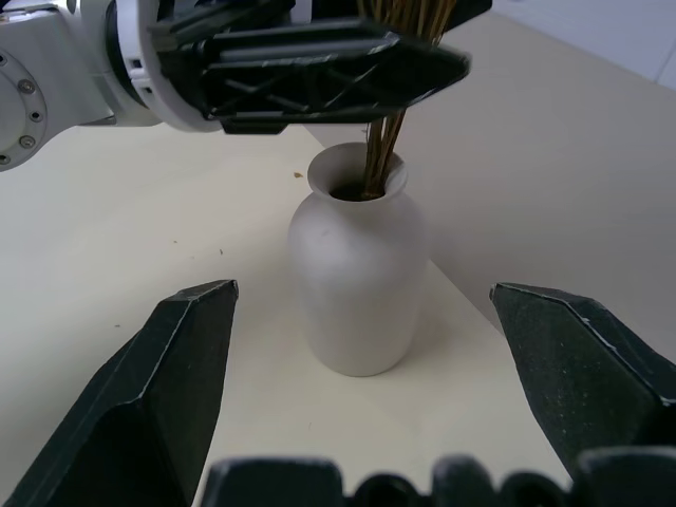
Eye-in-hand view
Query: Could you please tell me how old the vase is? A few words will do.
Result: I can't tell its age.
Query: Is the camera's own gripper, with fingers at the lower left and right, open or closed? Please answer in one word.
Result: Open
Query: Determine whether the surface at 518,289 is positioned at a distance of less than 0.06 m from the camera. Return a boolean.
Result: False
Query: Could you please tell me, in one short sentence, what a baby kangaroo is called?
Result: A baby kangaroo is called a joey.
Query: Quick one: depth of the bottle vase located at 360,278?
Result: About 0.216 m
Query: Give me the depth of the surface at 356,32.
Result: About 0.099 m
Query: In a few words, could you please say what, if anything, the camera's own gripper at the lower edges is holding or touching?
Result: Nothing at all
